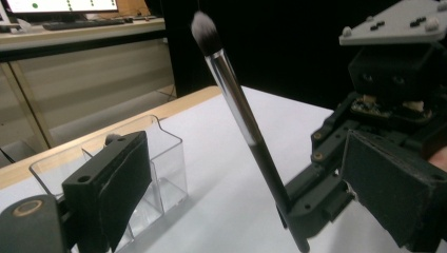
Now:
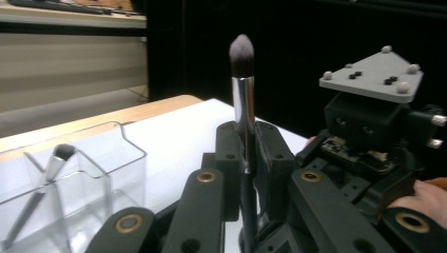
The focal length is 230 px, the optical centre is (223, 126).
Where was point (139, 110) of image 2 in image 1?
[170, 106]
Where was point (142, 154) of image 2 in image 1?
[179, 140]
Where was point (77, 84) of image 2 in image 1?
[112, 93]
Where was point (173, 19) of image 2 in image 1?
[190, 15]
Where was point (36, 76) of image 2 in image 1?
[77, 90]
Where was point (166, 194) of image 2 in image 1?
[204, 178]
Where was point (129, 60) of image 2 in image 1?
[154, 63]
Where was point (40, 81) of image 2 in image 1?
[81, 95]
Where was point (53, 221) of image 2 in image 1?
hidden
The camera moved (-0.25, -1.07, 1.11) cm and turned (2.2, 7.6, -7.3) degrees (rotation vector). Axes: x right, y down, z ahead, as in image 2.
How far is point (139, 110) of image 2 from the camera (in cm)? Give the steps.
Match in image 1: (170, 106)
Lens distortion: small
Corrected for the turn = (170, 106) rotated by (-2.2, -7.6, 7.3) degrees = (140, 105)
Shift in y = 105 - 110 = -5 px, too small to triangulate
Depth by eye ≈ 55.5 cm
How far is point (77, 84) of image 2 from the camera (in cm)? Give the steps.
Match in image 1: (112, 93)
Lens distortion: small
Corrected for the turn = (112, 93) rotated by (-2.2, -7.6, 7.3) degrees = (78, 83)
Shift in x = 78 - 77 = 1 px, too small to triangulate
Depth by eye ≈ 140.4 cm
